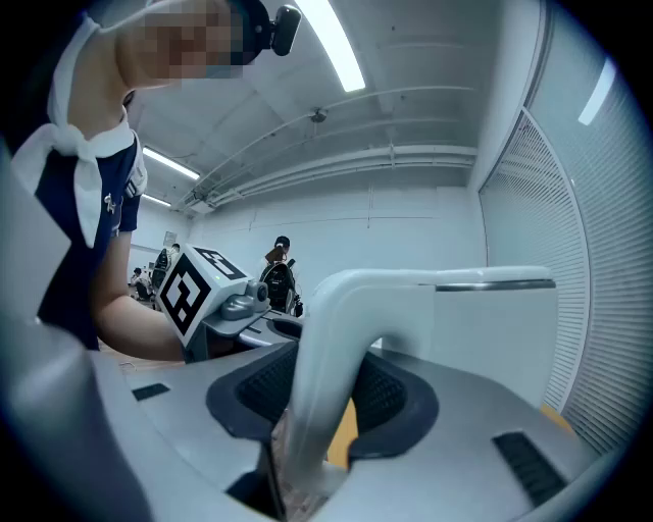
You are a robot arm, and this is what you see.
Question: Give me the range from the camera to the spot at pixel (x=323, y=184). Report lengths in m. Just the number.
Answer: 2.25

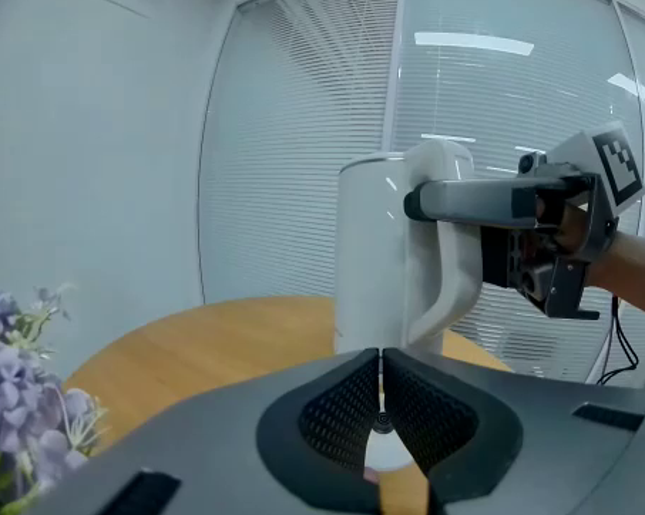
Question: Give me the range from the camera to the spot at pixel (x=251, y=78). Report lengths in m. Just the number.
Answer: 0.90

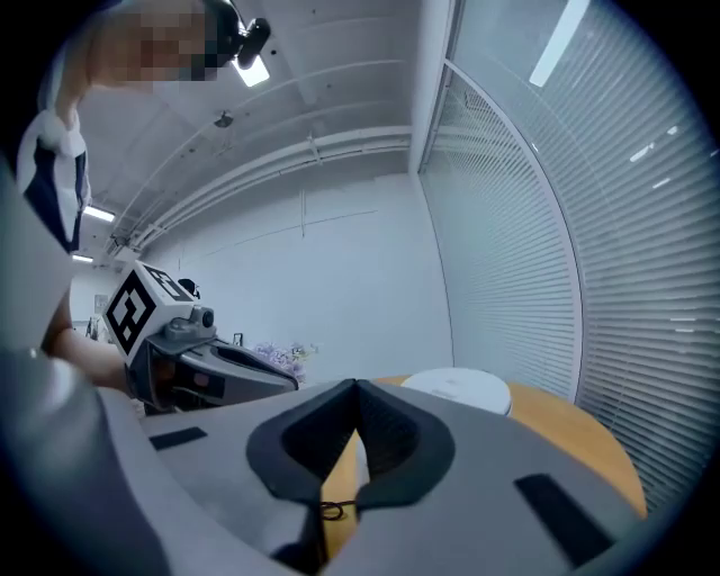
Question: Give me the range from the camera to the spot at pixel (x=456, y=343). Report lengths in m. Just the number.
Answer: 1.22

